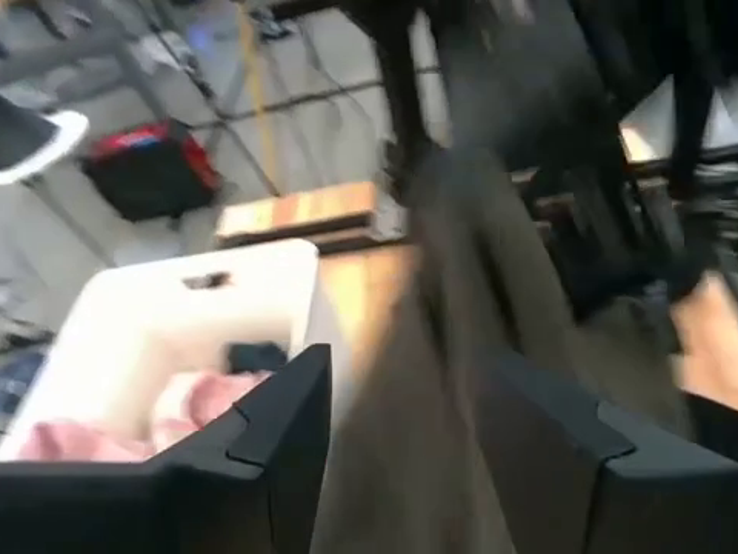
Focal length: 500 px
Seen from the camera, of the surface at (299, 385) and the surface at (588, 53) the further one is the surface at (588, 53).
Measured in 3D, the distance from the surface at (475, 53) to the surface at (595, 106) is 54 mm.
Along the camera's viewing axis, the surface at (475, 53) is 214 mm out.
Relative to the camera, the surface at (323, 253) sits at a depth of 900 mm.
